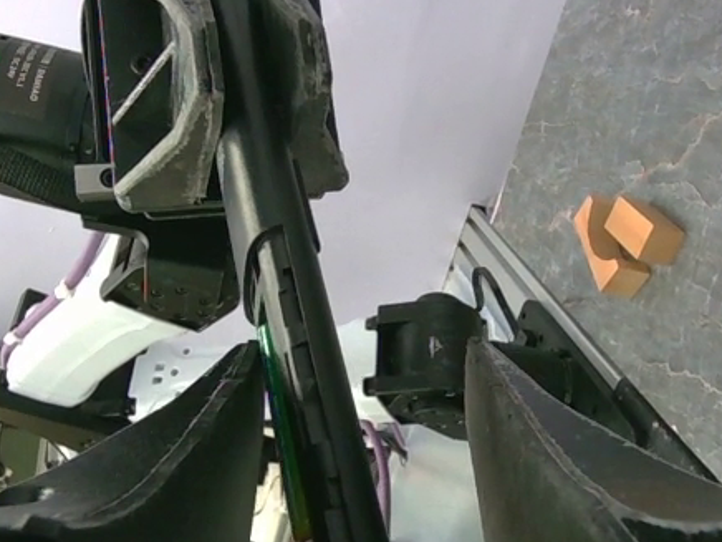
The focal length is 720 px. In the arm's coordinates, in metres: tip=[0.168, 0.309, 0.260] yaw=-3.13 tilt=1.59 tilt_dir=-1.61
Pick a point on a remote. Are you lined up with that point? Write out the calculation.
Remote: at (280, 256)
Spot straight below the gripper: right of the picture
Gap right in the picture ≈ 0.022 m (as if seen from straight overhead; perspective puts the point's pixel left of the landing spot)
Gap up in the picture ≈ 0.002 m
Picture right, in the arm's axes = (cos(yaw), sin(yaw)) = (cos(-3.13), sin(-3.13)) = (-1.000, -0.012)
Picture up, in the arm's axes = (-sin(yaw), cos(yaw)) = (0.012, -1.000)
Move = gap right · picture right + gap up · picture up = 0.022 · (-1.000, -0.012) + 0.002 · (0.012, -1.000) = (-0.022, -0.002) m
New position = tip + move = (0.168, 0.309) + (-0.022, -0.002) = (0.146, 0.307) m
Distance to move = √((-0.022)² + (-0.002)²) = 0.022 m
Lined up (within 0.02 m)? 0.022 ≥ 0.02, so no
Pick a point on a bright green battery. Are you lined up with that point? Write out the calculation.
Bright green battery: at (277, 413)
Spot straight below the gripper: right of the picture
Gap right in the picture ≈ 0.010 m (as if seen from straight overhead; perspective puts the point's pixel left of the landing spot)
Gap up in the picture ≈ -0.023 m
Picture right, in the arm's axes = (cos(yaw), sin(yaw)) = (cos(-3.13), sin(-3.13)) = (-1.000, -0.012)
Picture up, in the arm's axes = (-sin(yaw), cos(yaw)) = (0.012, -1.000)
Move = gap right · picture right + gap up · picture up = 0.010 · (-1.000, -0.012) + (-0.023) · (0.012, -1.000) = (-0.010, 0.023) m
New position = tip + move = (0.168, 0.309) + (-0.010, 0.023) = (0.158, 0.332) m
Distance to move = √((-0.010)² + 0.023²) = 0.025 m
Lined up (within 0.02 m)? 0.025 ≥ 0.02, so no
